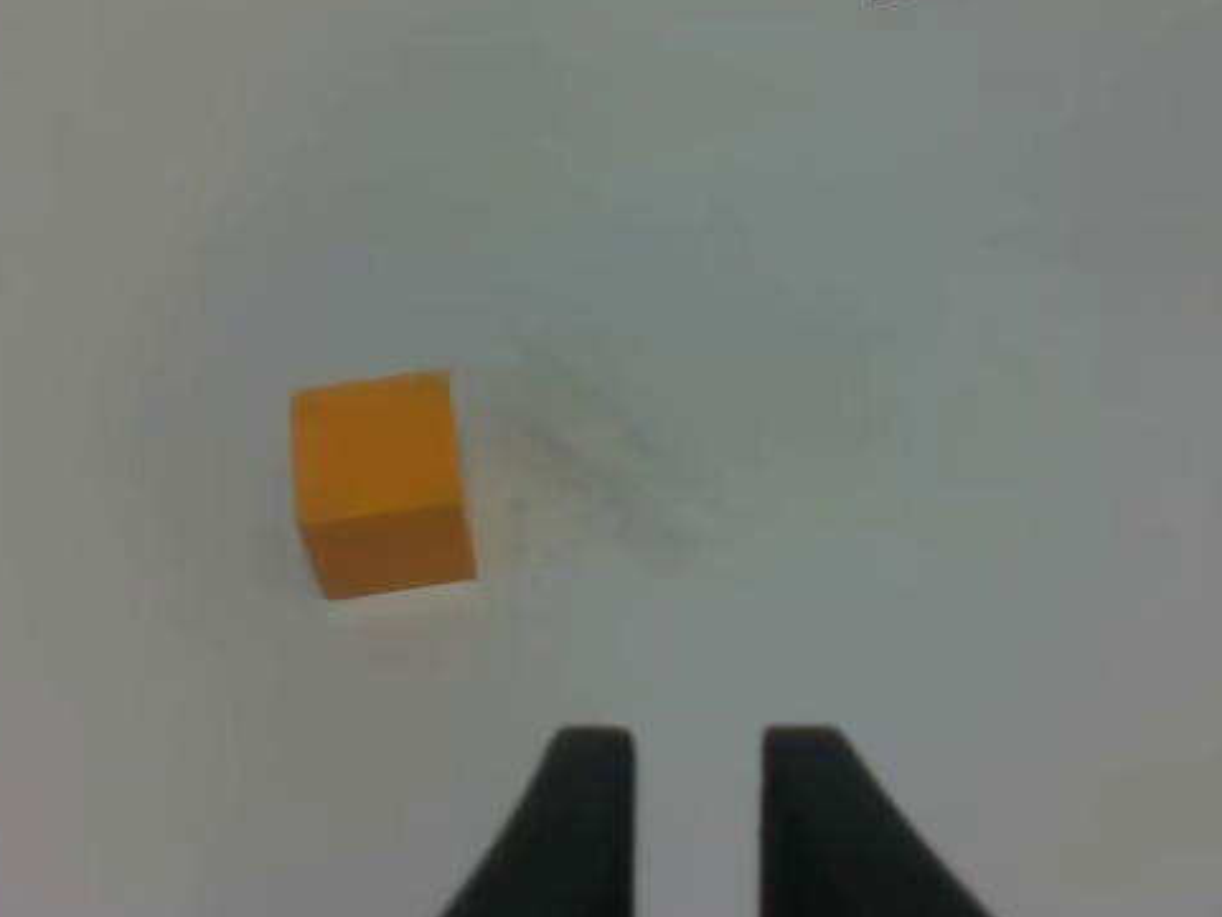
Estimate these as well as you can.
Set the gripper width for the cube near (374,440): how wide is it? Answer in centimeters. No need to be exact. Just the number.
4

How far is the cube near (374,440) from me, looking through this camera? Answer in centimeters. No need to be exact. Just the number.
37

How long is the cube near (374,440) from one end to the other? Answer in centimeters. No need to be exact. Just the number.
5

